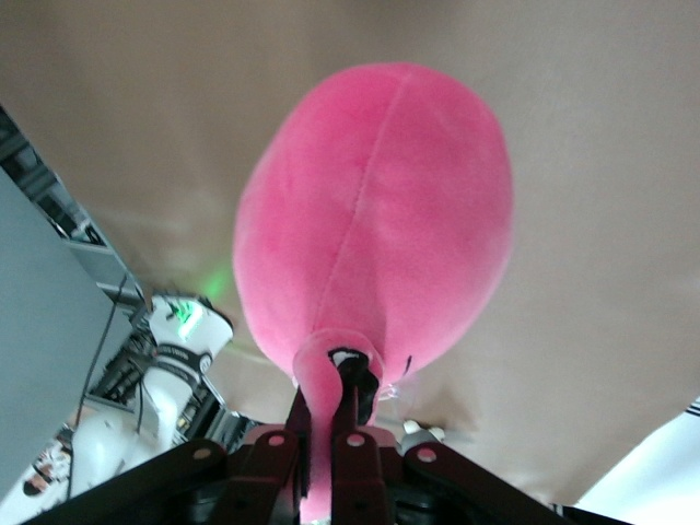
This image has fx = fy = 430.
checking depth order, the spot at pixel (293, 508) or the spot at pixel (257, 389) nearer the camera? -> spot at pixel (293, 508)
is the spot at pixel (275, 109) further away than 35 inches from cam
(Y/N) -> N
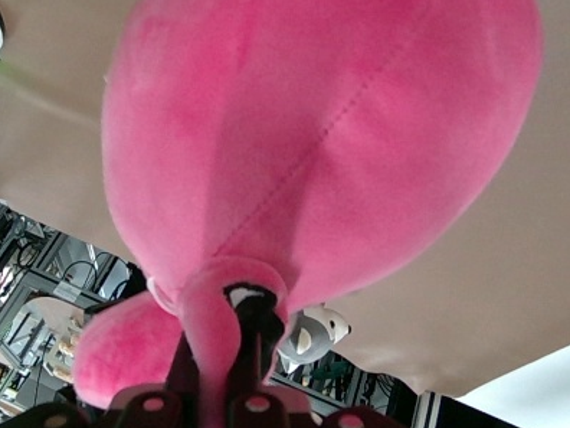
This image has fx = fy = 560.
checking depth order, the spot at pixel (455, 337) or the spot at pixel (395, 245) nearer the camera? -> spot at pixel (395, 245)
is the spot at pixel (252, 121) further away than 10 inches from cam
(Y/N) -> N
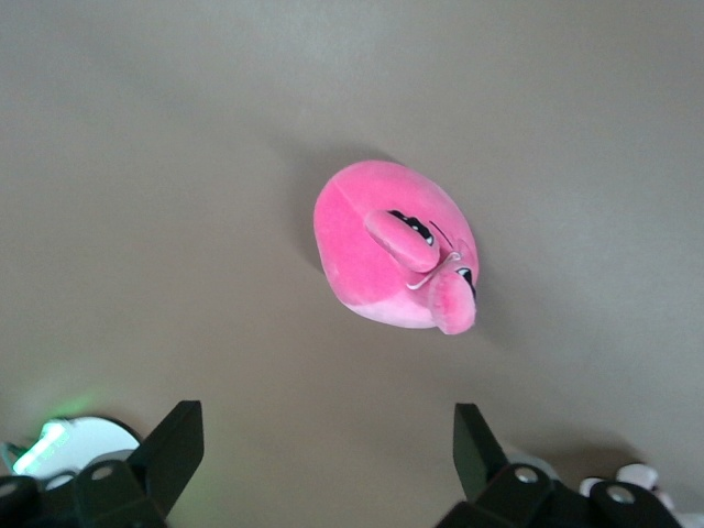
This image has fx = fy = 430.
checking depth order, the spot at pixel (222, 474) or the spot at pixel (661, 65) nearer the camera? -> spot at pixel (661, 65)
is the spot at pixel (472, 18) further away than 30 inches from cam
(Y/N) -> N
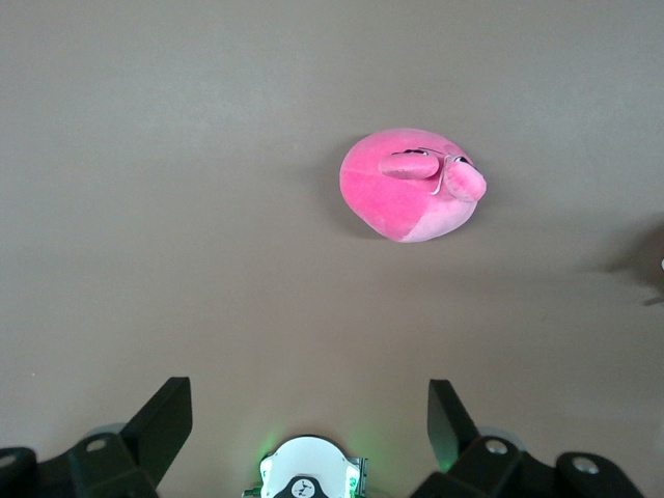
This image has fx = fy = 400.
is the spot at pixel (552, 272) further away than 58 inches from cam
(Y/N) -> N
